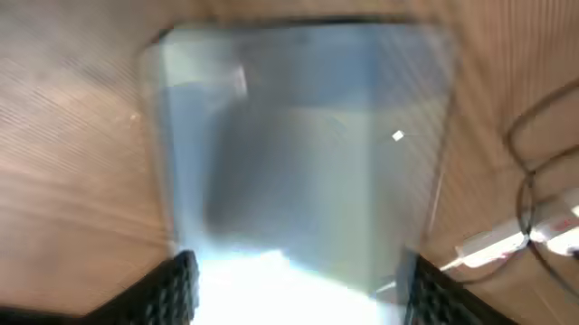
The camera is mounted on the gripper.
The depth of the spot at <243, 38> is 16 cm.
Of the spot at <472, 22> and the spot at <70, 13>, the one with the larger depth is the spot at <472, 22>.
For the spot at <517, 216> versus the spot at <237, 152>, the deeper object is the spot at <517, 216>.
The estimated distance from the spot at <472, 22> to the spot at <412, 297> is 18 cm.
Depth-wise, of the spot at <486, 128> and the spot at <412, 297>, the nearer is the spot at <412, 297>.
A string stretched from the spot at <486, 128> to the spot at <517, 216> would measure 24 cm.
